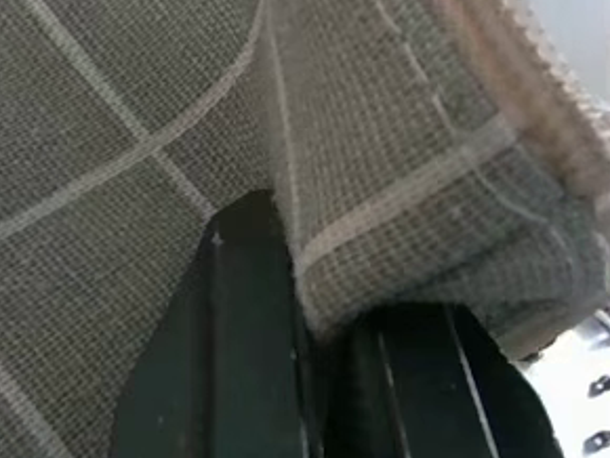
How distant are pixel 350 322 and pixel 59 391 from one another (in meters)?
0.04

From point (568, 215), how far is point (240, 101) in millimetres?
47

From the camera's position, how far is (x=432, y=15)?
0.06 meters

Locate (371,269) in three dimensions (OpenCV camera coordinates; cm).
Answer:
(0.5, 0.3, 6.5)

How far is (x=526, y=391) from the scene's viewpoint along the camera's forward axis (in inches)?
2.65

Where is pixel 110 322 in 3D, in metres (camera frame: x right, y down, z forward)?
(-0.022, 0.011, 0.093)

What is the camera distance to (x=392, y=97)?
63 millimetres

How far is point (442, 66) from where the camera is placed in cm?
6.1

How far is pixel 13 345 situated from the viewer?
8.9 cm

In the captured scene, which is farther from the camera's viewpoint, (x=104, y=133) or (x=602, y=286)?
(x=104, y=133)

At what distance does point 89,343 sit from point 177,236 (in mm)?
16

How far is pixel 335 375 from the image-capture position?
0.225 ft

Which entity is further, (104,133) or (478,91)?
(104,133)

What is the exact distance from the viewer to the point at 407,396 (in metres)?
0.06

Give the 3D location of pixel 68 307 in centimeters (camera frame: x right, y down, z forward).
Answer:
(-2.7, 0.9, 9.3)

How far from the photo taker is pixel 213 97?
10.1 cm

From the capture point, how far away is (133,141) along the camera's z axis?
102mm
